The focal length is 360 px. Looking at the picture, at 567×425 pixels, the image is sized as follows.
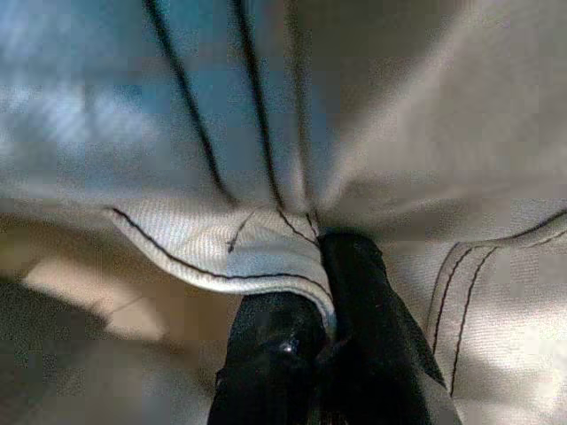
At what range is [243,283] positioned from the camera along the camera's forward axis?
0.215ft

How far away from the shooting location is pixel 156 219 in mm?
71

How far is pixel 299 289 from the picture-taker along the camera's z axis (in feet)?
0.211

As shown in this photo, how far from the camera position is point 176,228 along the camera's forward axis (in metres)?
0.071
